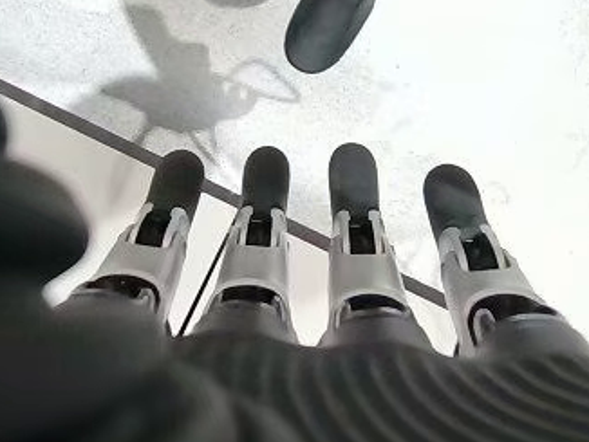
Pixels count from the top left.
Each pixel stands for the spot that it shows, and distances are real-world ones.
the point at (329, 17) → the point at (174, 26) length: 168 mm
the point at (221, 13) camera distance: 549 mm
point-to-point distance the point at (221, 13)–the point at (580, 18): 366 mm
the point at (107, 192) vs the point at (515, 125) nearer: the point at (107, 192)
the point at (580, 18) depth (from camera): 546 mm
the point at (174, 26) distance from lens: 554 mm
